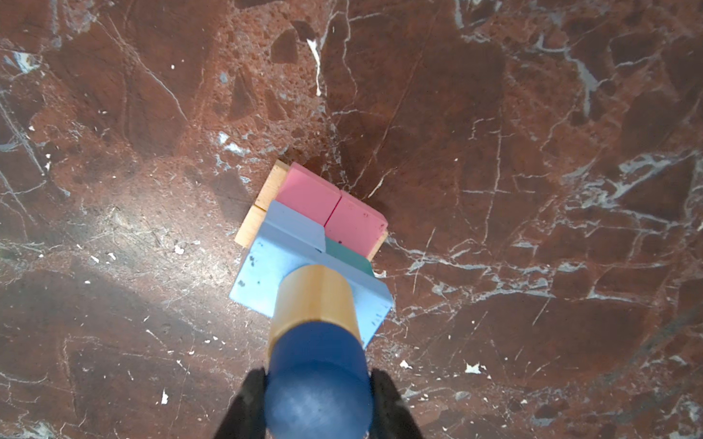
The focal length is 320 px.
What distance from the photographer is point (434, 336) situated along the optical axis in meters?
0.238

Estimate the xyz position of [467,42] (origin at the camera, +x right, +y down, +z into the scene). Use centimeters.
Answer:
(6.0, -8.8, 17.6)

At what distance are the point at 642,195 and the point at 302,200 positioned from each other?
21.0cm

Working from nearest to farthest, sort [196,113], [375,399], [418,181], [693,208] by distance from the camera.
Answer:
[375,399], [196,113], [418,181], [693,208]

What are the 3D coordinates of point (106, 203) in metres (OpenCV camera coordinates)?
(-0.147, -0.009, 0.178)

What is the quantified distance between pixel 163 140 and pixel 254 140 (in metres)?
0.051

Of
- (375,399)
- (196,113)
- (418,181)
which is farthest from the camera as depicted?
(418,181)

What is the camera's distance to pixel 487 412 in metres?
0.268

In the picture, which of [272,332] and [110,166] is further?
[110,166]

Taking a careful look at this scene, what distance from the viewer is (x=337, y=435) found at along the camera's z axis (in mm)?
88

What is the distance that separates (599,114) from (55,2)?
297 mm

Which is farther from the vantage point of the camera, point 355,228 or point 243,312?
point 243,312

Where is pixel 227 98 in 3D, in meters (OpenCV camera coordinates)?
(-0.069, -0.062, 0.168)

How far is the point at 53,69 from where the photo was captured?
0.495 feet

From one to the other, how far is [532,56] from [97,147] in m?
0.246

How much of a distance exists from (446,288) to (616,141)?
0.127 metres

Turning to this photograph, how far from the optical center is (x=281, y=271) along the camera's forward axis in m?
0.125

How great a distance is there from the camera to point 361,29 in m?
0.167

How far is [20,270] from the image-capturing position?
0.184 metres

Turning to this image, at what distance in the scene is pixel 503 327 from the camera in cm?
24.2

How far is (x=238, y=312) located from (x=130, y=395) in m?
0.105

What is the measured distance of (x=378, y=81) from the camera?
0.579ft

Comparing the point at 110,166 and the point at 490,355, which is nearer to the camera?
the point at 110,166
